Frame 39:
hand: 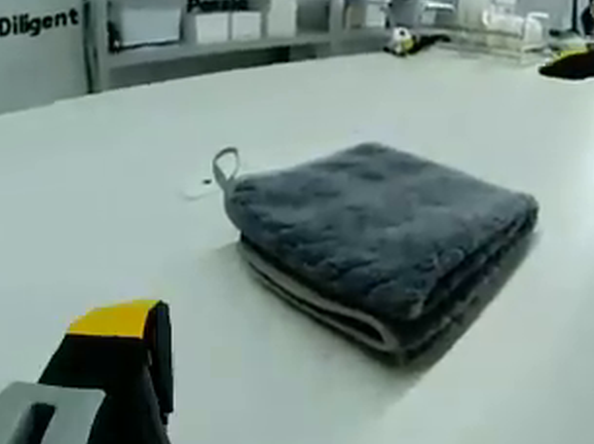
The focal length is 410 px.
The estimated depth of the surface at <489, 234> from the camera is 240 mm.
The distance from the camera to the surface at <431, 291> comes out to 203 mm.
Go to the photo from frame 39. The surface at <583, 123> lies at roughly 552 mm from the camera.
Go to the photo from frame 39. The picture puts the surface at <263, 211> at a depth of 272 mm.
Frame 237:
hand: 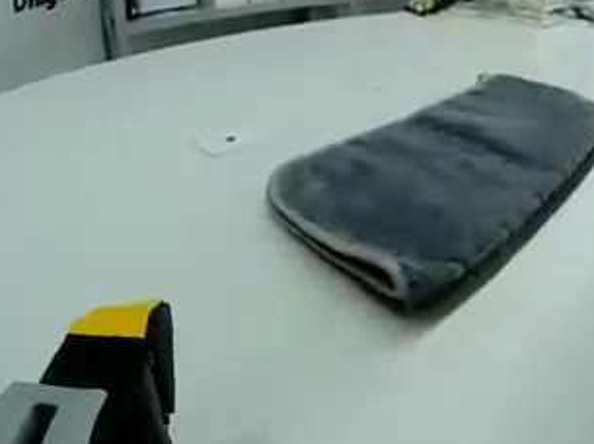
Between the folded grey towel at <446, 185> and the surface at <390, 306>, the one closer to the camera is the surface at <390, 306>.
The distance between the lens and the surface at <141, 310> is 124 mm.
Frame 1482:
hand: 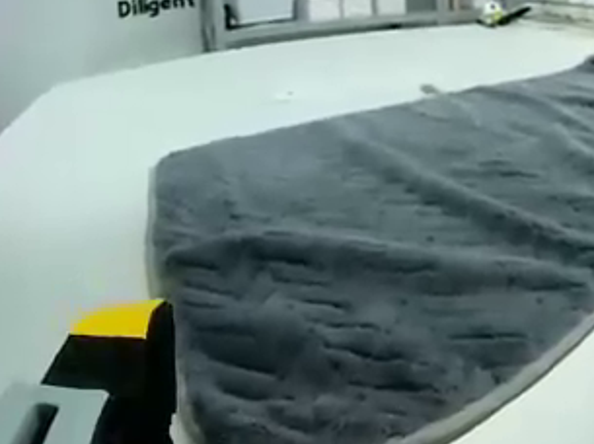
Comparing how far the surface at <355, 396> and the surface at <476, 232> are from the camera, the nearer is the surface at <355, 396>.
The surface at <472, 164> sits 297 mm from the camera.
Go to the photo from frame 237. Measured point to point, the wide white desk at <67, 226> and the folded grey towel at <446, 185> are 299 mm apart.
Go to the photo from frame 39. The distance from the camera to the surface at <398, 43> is 1234 mm.
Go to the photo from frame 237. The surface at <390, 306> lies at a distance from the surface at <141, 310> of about 138 mm.
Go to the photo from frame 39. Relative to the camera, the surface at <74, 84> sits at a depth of 2143 mm.
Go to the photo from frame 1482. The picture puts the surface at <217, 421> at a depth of 144 mm.
